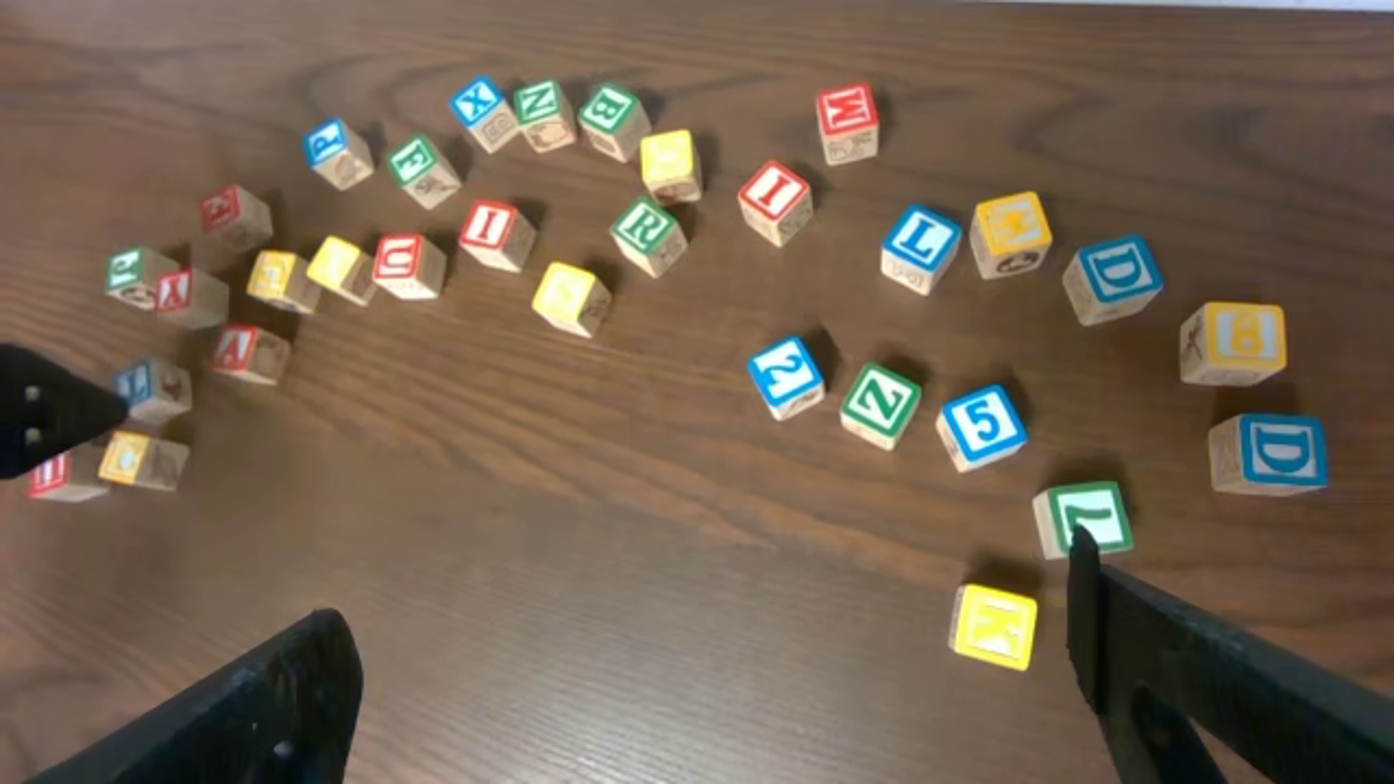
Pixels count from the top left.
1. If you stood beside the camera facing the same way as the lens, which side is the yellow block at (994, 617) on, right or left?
Right.
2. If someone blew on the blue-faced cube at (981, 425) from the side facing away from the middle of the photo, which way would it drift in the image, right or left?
Left.
